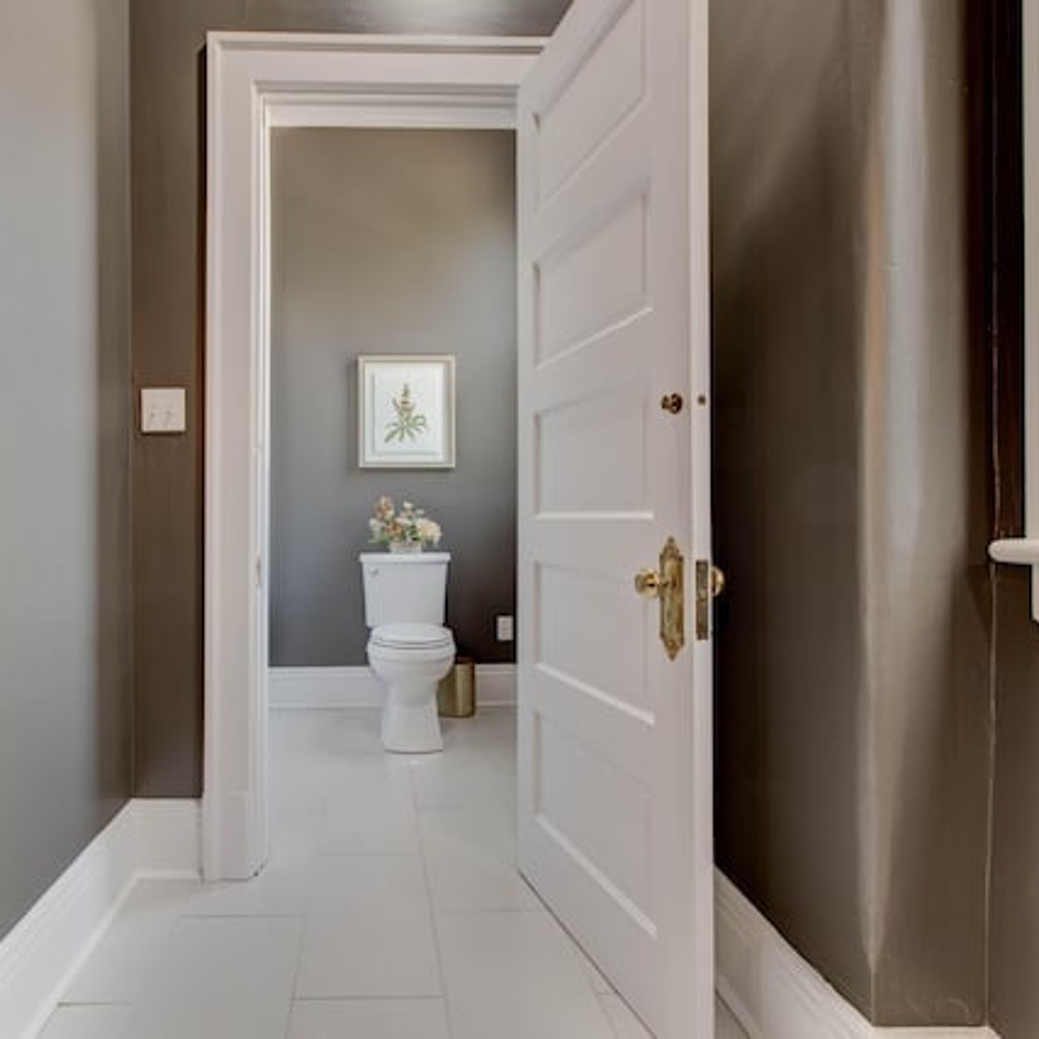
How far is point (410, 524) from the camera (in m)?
3.597
